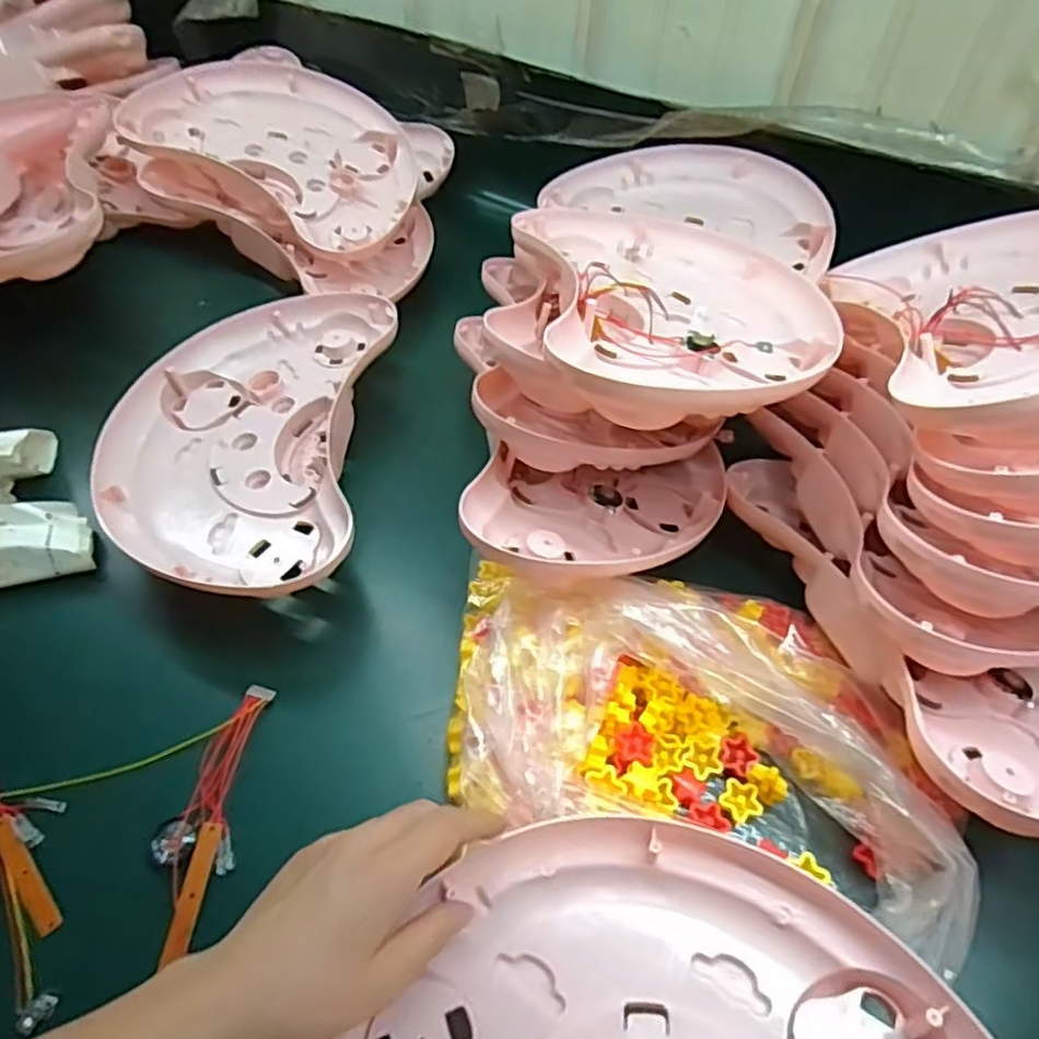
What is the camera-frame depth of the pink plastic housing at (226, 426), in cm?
61.9
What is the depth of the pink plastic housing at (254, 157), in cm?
83.1
